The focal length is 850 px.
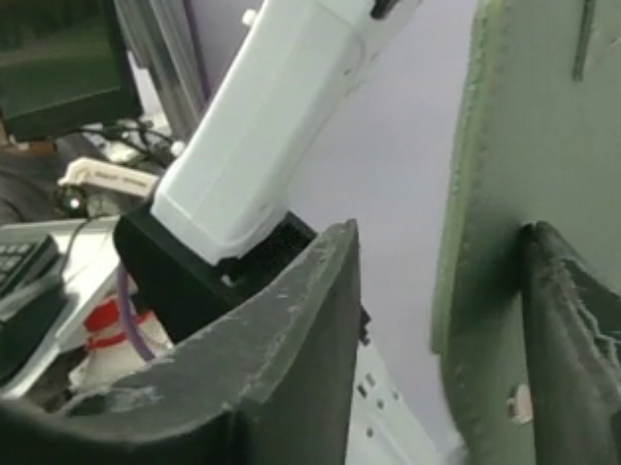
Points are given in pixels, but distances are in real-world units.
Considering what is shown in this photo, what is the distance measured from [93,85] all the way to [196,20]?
14.0 centimetres

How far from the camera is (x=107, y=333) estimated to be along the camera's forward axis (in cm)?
75.1

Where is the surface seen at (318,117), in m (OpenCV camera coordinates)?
(0.005, -0.055, 0.407)

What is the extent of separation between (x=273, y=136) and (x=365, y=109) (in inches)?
14.14

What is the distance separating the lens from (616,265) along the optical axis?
0.173 m

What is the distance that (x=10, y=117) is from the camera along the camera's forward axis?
2.828 feet

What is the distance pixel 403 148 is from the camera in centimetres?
76.5

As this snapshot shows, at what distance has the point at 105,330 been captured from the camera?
75.1 centimetres

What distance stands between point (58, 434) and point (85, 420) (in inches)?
1.13

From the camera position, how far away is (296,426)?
87 mm

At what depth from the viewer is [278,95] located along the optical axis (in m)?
0.405

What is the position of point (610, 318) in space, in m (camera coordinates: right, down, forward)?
(0.035, 0.010, 0.096)

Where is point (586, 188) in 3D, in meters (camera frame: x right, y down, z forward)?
(0.053, -0.008, 0.159)

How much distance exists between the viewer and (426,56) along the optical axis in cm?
72.2

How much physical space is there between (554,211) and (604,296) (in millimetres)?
49

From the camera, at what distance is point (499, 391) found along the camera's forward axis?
0.144m
